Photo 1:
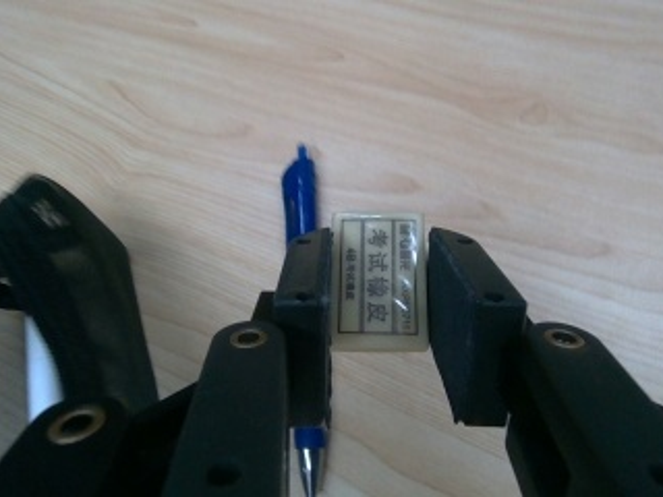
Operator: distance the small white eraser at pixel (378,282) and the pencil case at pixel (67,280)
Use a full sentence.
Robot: The direct distance between the small white eraser at pixel (378,282) and the pencil case at pixel (67,280) works out to 0.097 m.
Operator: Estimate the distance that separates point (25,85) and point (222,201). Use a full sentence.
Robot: Point (25,85) and point (222,201) are 0.160 m apart.
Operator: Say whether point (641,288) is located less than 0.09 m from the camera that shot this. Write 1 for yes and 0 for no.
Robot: 0
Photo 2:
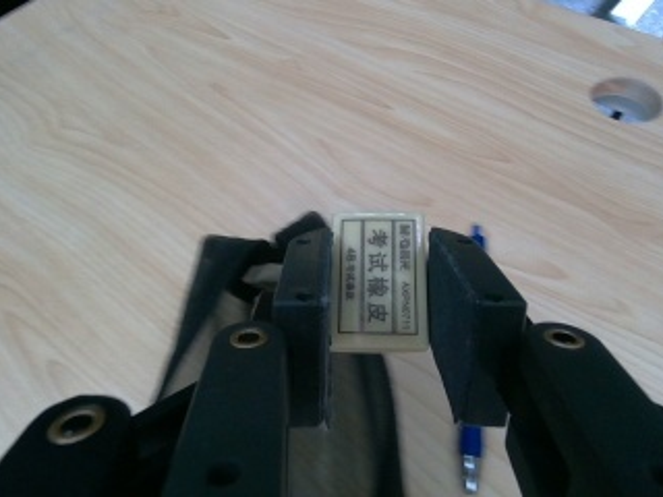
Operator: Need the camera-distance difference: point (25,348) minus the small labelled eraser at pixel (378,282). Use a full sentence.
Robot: Relative to the small labelled eraser at pixel (378,282), point (25,348) is further back by 0.160 m.
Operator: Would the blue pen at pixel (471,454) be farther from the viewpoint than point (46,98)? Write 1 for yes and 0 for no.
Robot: 0
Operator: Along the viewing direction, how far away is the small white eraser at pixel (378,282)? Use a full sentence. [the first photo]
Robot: Measured from the camera, the small white eraser at pixel (378,282) is 0.105 m away.
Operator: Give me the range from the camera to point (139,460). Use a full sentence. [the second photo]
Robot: Point (139,460) has a depth from the camera of 0.062 m.
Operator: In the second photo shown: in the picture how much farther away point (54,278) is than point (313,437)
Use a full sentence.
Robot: Taking point (313,437) as the reference, point (54,278) is farther away by 0.063 m.
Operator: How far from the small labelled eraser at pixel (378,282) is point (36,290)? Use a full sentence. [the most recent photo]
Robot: The distance separating point (36,290) and the small labelled eraser at pixel (378,282) is roughly 0.270 m.
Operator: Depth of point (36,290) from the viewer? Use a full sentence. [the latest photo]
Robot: The depth of point (36,290) is 0.287 m.
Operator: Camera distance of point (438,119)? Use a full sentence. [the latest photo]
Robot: The distance between the lens and point (438,119) is 0.338 m.
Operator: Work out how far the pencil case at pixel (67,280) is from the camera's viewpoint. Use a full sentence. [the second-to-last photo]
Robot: Measured from the camera, the pencil case at pixel (67,280) is 0.137 m away.
